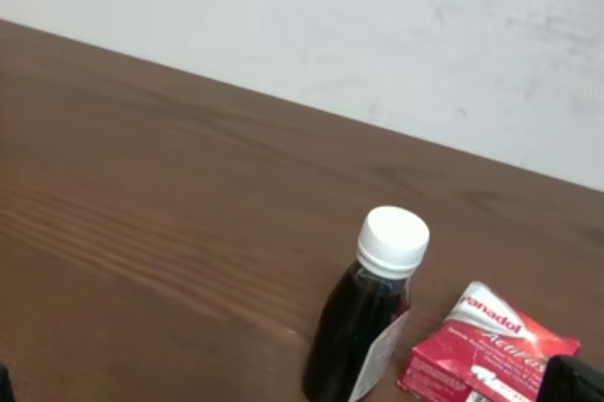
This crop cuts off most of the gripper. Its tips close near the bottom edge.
Which way should I jog the tool to line it up with the red box at 475,367, left or right? right
How far ahead of your fingertips is the red box at 475,367, counting only the way the gripper faces, in inches? Round it. Write numbers in words. six inches
fingertips—the white cap at 392,241 distance, in inches? Round it. Write numbers in words. six inches
